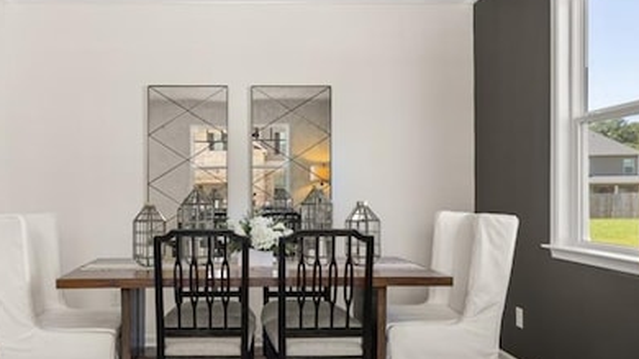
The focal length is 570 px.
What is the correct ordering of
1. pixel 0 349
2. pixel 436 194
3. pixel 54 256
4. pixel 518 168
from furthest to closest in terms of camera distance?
pixel 436 194 → pixel 518 168 → pixel 54 256 → pixel 0 349

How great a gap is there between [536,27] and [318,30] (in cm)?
151

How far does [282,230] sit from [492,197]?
6.33 feet

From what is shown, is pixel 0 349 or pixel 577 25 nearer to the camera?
pixel 0 349

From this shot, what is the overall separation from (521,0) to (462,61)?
0.78 m

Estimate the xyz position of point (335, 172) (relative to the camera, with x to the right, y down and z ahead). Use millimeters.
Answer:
(106, -49, 4361)

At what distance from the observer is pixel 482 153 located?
14.3 feet

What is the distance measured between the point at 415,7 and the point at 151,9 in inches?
78.9

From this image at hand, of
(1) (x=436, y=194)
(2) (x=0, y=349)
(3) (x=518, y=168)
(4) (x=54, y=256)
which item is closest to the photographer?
(2) (x=0, y=349)

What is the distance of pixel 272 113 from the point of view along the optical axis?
168 inches

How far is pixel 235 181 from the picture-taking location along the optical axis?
425cm

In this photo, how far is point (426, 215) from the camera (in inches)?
176

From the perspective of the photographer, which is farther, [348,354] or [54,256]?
[54,256]

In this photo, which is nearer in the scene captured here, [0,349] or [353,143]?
[0,349]

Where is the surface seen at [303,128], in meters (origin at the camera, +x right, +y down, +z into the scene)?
(-0.13, -0.38, 4.31)

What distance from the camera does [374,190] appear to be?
442 cm

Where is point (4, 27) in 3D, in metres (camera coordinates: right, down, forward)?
(-2.35, -1.14, 3.96)

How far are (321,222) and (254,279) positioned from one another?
1589mm

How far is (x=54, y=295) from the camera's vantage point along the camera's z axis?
3.19m

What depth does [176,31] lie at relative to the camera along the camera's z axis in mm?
4186

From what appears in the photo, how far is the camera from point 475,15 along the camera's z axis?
4.49 meters

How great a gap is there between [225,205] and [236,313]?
153 centimetres

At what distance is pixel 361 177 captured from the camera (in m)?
4.40
